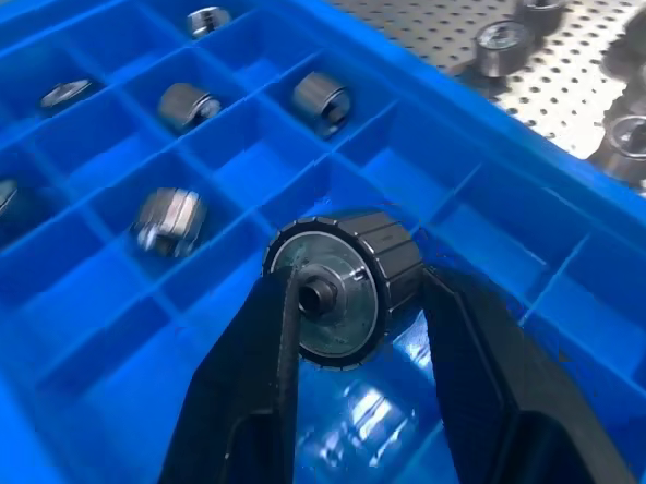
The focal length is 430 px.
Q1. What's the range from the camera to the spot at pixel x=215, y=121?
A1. The spot at pixel x=215, y=121 sits about 21.4 cm away.

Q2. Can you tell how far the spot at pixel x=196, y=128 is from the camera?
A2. 20.9 cm or so.

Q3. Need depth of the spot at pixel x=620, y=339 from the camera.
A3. I'd estimate 18.8 cm.

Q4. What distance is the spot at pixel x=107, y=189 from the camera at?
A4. Estimated at 19.1 cm.

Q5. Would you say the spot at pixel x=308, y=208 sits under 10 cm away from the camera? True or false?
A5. False

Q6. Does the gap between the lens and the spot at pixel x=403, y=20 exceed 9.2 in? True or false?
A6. True

